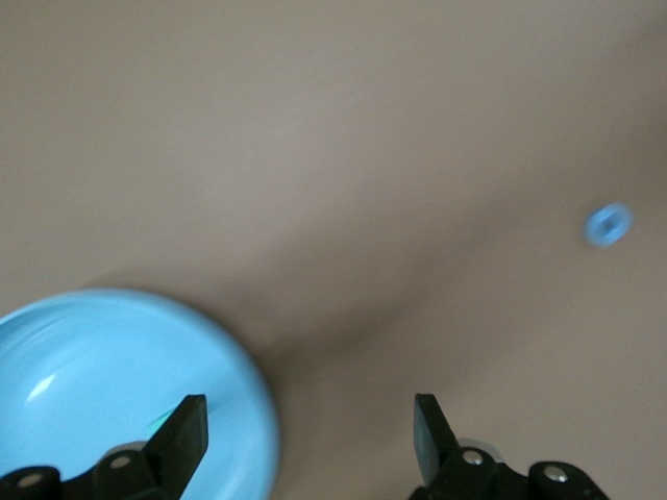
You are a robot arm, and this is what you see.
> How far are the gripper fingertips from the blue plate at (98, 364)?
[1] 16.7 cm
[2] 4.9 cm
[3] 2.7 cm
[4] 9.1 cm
[1]
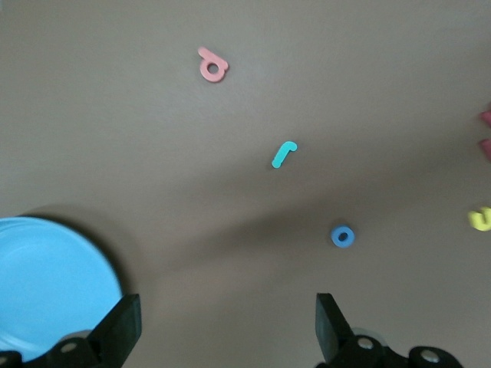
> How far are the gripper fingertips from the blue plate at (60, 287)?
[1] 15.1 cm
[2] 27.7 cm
[2]
